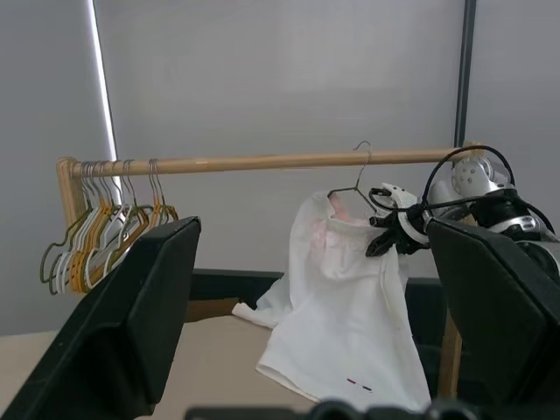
So is the wooden rail at 263,162 further from the camera than 100 cm, would you say? (yes/no)
no

which is deeper the spot at pixel 529,270 or the spot at pixel 302,216
spot at pixel 302,216

Compute the depth of the spot at pixel 76,317 in camera coordinates. (in centimetres) Just the number.
6.4

How much distance separates the camera from the spot at pixel 104,167 in centimetres? Just the number.
64.3

Between the spot at pixel 322,269 and the spot at pixel 388,192, what's closest to the camera?
spot at pixel 388,192

The spot at pixel 302,216 is how far from the wooden rail at 263,162 in centimetres? Just the number.
13.4

is the camera less than 3.5 cm away from the spot at pixel 120,374
(yes/no)
no

